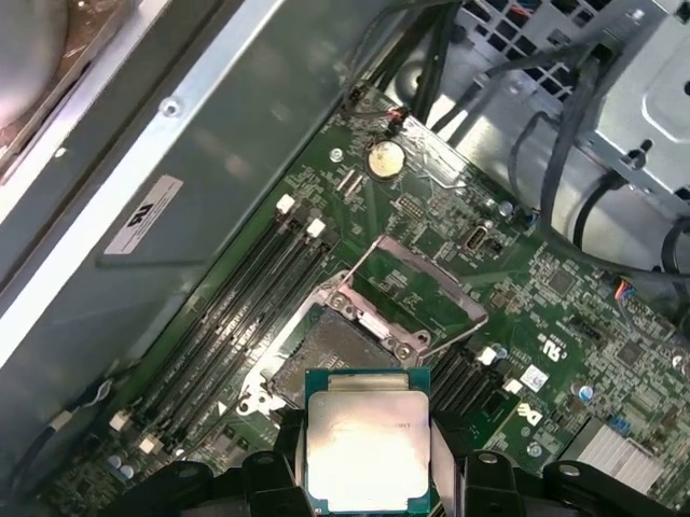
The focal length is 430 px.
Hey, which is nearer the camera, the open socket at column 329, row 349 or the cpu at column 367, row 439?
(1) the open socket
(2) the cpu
2
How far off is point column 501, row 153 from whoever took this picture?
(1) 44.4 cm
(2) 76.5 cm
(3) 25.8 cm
3
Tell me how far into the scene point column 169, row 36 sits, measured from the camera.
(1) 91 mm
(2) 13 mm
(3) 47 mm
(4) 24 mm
1
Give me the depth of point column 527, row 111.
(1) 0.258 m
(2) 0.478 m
1
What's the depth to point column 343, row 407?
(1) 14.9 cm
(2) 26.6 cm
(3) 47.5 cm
1
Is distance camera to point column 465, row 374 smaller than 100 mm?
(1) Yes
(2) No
2
